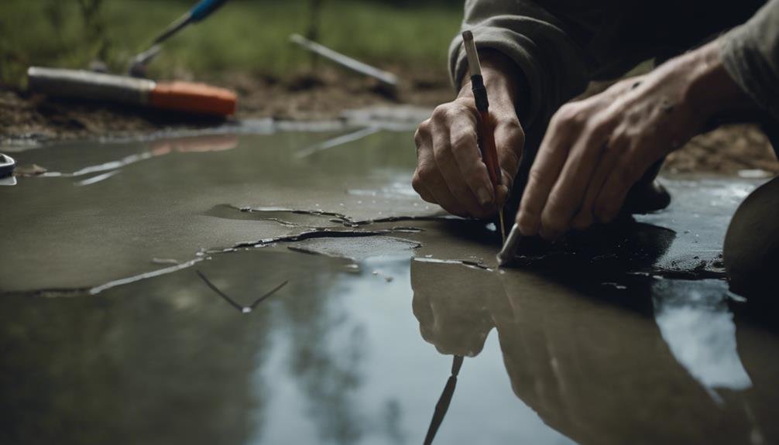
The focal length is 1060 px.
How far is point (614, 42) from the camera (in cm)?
91.2
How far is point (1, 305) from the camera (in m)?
0.632
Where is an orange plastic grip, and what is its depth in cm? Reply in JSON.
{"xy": [193, 98], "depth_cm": 131.9}
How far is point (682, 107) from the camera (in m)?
0.635
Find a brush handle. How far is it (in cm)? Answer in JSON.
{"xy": [489, 147], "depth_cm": 75.3}
